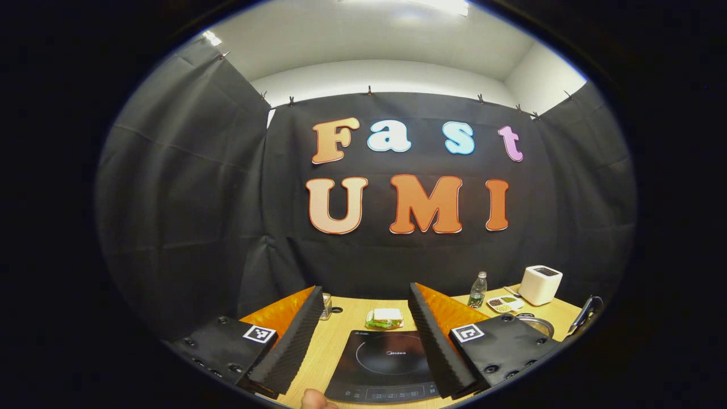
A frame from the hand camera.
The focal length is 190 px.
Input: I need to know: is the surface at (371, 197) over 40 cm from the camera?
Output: Yep.
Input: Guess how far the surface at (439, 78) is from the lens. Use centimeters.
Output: Approximately 98.3 cm.
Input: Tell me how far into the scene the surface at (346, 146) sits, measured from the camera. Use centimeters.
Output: Approximately 95.0 cm.
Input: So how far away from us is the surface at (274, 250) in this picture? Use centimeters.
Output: Approximately 93.3 cm.
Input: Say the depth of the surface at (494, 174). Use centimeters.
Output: Approximately 78.3 cm.
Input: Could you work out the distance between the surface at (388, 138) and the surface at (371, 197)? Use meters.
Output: Approximately 0.384 m.
